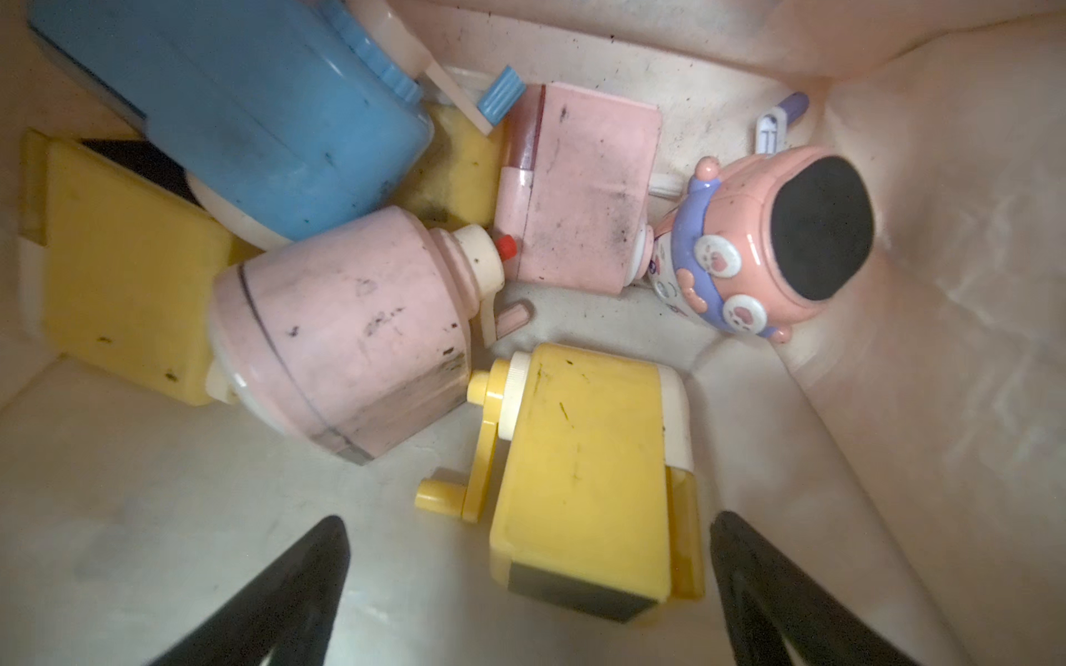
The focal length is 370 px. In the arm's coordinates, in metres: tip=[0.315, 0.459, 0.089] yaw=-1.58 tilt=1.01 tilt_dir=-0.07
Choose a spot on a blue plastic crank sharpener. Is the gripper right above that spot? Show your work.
Blue plastic crank sharpener: pixel (231, 116)
Where the gripper would land: (523, 544)
Gap right in the picture ~ -0.091 m
Gap up in the picture ~ 0.097 m
Picture right, in the arm's axes = (cos(yaw), sin(yaw)) = (cos(-1.58), sin(-1.58)) = (-0.009, -1.000)
Picture up, in the arm's axes = (-sin(yaw), cos(yaw)) = (1.000, -0.009)
Move = gap right * picture right + gap up * picture up = -0.091 * (-0.009, -1.000) + 0.097 * (1.000, -0.009) = (0.098, 0.090) m
New position = tip + move = (0.315, 0.459) + (0.098, 0.090) = (0.413, 0.549) m
Distance to move = sqrt(0.098**2 + 0.090**2) = 0.133 m
Lined up (within 0.02 m)? 0.133 >= 0.02, so no
